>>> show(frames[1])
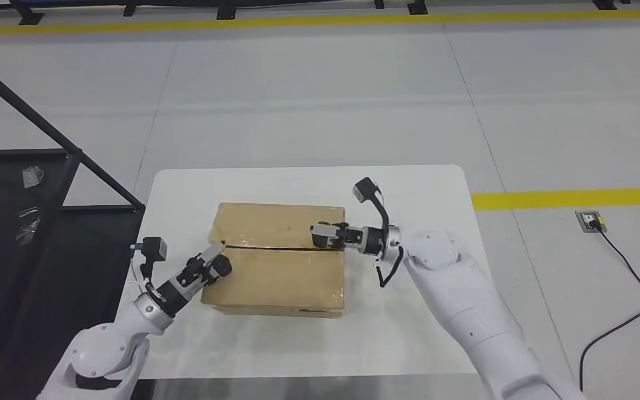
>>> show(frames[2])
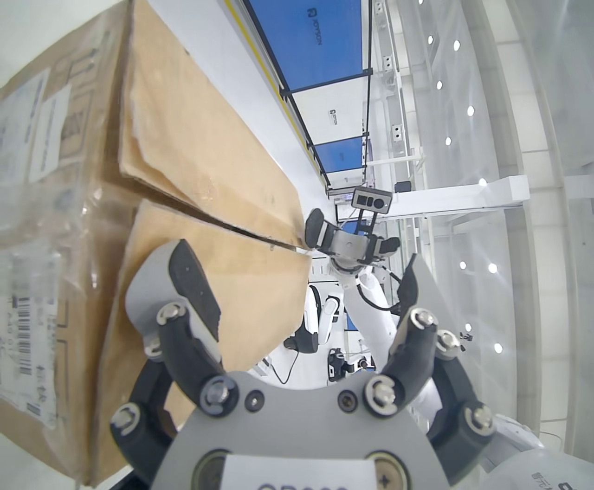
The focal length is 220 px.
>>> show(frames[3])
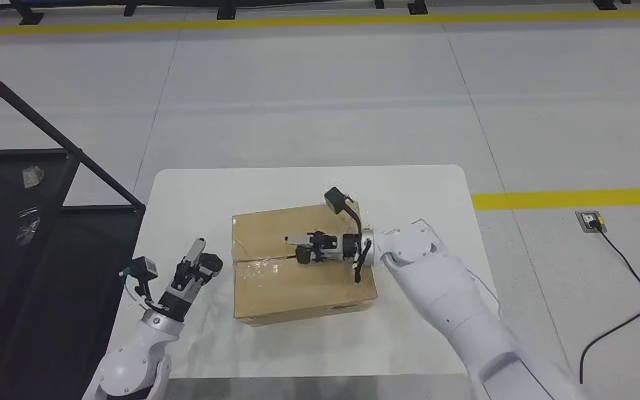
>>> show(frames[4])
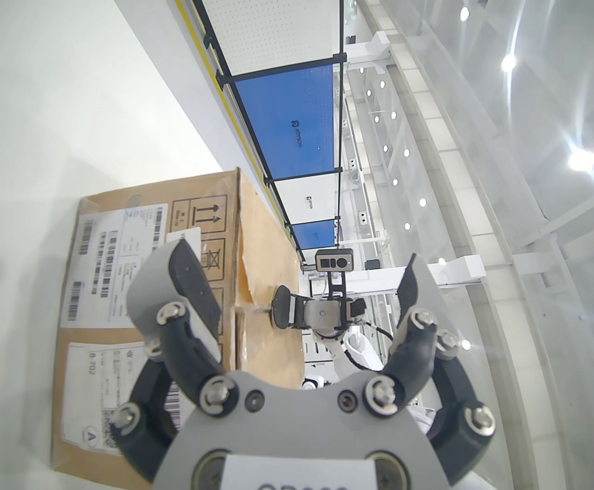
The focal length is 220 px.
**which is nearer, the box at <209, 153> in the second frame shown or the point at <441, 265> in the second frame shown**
the box at <209, 153> in the second frame shown

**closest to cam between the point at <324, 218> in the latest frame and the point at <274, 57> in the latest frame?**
the point at <274, 57> in the latest frame

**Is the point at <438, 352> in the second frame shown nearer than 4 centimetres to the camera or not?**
nope

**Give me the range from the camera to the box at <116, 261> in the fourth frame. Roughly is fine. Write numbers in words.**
eighteen centimetres

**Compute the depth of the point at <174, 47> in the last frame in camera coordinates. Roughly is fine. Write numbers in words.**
one hundred thirty-seven centimetres

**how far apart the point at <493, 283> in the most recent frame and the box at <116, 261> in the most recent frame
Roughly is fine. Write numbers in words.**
five hundred sixty-one centimetres

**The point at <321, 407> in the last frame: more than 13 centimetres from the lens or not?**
nope

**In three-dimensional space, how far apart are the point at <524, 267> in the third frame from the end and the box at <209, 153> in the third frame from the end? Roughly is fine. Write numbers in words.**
six hundred four centimetres

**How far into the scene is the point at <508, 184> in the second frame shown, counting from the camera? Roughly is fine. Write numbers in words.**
three hundred seventy-six centimetres

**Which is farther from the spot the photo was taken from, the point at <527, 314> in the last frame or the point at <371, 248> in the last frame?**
the point at <371, 248> in the last frame

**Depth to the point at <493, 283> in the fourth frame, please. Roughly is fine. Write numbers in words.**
four hundred sixteen centimetres

